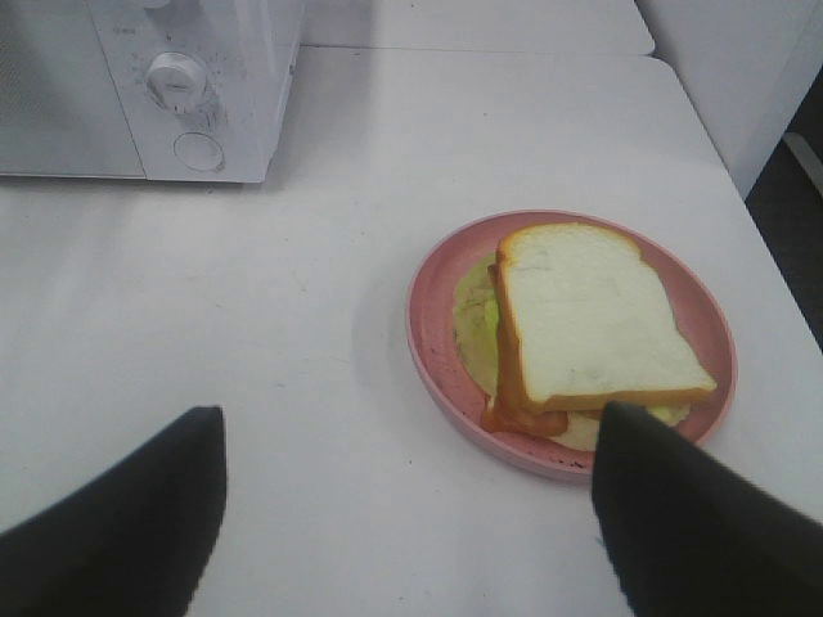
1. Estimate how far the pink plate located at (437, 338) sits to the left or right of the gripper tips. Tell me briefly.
Estimate: 2.3 centimetres right.
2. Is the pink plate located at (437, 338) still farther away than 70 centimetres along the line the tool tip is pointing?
no
